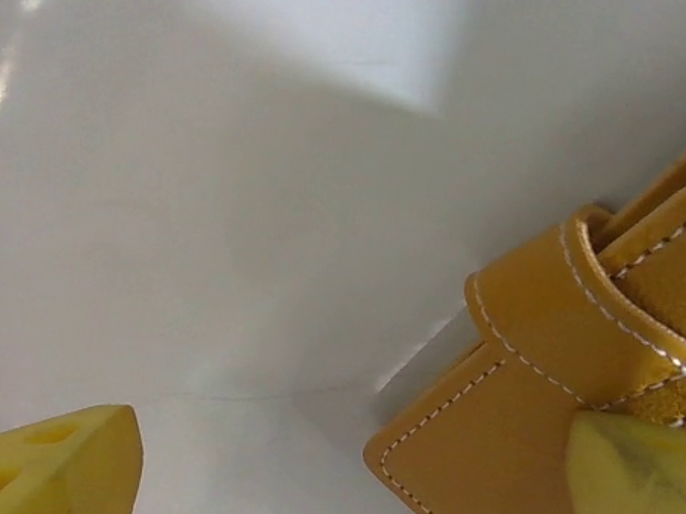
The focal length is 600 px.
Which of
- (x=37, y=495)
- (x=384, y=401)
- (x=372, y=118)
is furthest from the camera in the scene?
(x=384, y=401)

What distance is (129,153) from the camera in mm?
99

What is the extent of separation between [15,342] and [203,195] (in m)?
0.063

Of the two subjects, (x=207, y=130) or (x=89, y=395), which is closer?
(x=207, y=130)

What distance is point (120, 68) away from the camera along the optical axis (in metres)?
0.092

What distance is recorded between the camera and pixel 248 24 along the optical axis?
8.4 centimetres

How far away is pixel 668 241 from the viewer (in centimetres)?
7.0

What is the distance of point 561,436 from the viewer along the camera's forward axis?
0.089 meters

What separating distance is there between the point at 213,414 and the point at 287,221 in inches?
2.05

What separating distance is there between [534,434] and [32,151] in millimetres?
96

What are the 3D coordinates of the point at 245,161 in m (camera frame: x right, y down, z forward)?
(-0.016, -0.016, 0.095)

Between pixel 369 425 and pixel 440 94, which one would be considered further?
pixel 369 425

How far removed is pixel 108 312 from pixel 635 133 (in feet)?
0.326

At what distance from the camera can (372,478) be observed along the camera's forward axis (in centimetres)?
12.7

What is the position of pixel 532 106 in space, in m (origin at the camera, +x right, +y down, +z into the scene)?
(0.026, -0.021, 0.081)

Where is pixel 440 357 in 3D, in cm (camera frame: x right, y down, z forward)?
(1.7, 1.8, 10.7)

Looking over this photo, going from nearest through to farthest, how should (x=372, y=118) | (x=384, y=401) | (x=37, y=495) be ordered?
(x=37, y=495)
(x=372, y=118)
(x=384, y=401)

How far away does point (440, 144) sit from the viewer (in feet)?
0.285

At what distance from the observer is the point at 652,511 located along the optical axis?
0.070 meters

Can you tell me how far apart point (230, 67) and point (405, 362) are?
59 mm

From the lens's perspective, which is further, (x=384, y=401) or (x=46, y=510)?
(x=384, y=401)

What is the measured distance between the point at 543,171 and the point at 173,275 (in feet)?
0.221

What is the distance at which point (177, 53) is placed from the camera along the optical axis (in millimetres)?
88
